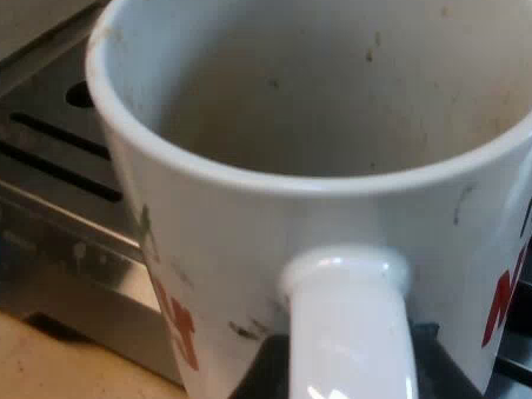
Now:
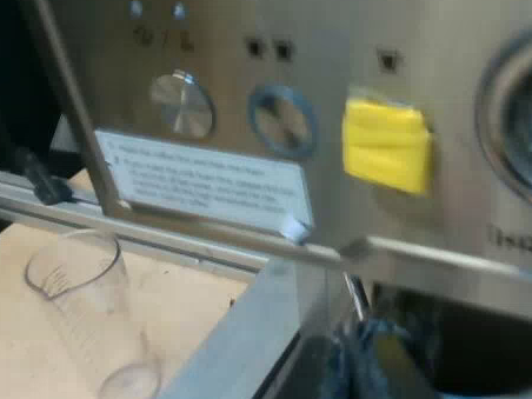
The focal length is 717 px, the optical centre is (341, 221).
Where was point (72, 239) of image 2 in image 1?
out of view
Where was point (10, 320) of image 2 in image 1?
out of view
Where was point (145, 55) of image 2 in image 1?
out of view
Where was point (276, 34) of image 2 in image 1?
out of view
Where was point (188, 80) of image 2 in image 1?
out of view
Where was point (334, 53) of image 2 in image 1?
out of view
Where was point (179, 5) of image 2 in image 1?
out of view
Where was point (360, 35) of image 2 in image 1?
out of view
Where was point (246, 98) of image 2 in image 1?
out of view
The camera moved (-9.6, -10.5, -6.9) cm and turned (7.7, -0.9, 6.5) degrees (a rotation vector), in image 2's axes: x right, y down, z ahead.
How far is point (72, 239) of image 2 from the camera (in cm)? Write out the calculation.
In image 1: out of view, so can't triangulate
Depth: about 42.8 cm
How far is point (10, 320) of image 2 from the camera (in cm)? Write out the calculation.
In image 1: out of view, so can't triangulate
Depth: about 53.8 cm
